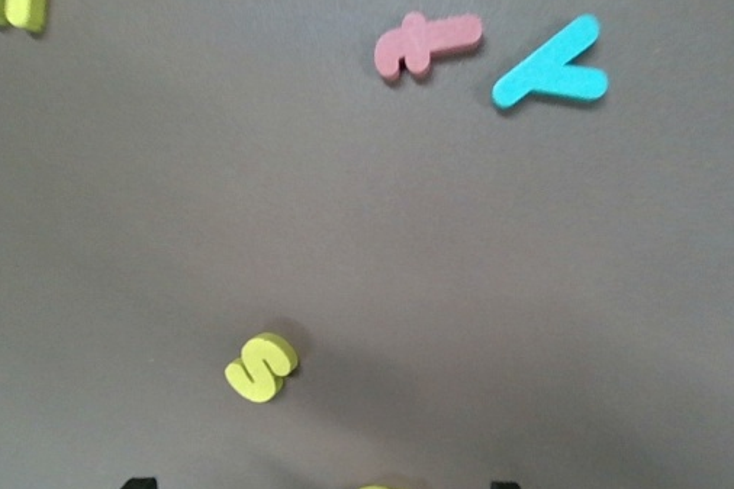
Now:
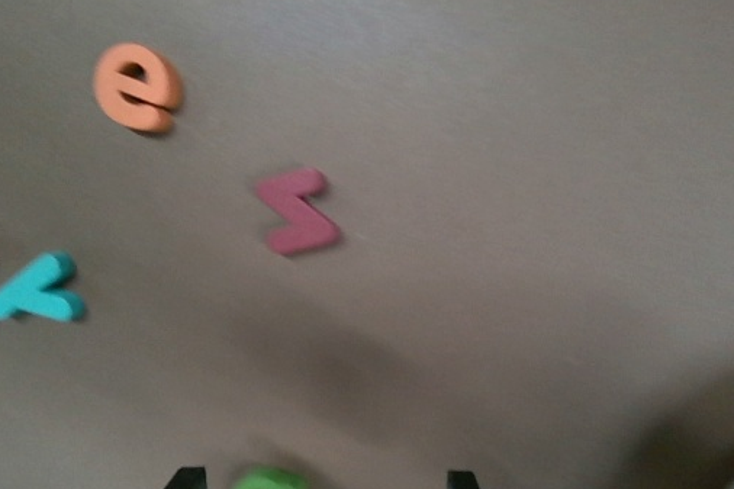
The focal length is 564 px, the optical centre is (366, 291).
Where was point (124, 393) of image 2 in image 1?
[642, 196]
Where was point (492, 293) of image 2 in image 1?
out of view
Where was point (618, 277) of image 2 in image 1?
out of view
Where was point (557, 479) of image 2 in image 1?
out of view
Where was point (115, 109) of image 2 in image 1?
out of view
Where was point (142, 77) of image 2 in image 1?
out of view
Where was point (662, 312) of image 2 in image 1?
out of view
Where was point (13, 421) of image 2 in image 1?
[486, 245]
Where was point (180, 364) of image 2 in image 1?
[726, 151]
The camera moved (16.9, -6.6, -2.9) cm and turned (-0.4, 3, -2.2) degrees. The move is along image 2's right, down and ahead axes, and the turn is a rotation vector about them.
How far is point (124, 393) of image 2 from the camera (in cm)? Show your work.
In image 1: (642, 196)
Lens distortion: small
Without the rotation = (642, 196) rotated by (0.4, -3, 2.2) degrees = (610, 204)
Parallax in x = 610 − 124 = 486 px
Pixels from centre = 610 − 366 = 244 px
Depth = (focal length × move right − pixels from centre × move ahead) / parallax = (564 × 16.9 − 244 × (-2.9)) / 486 = (9531.6 − (-707.6)) / 486 = 10239.2 / 486 = 21.1 cm
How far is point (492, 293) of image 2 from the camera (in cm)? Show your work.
In image 1: out of view, so can't triangulate
Estimated depth ≈ 18.2 cm
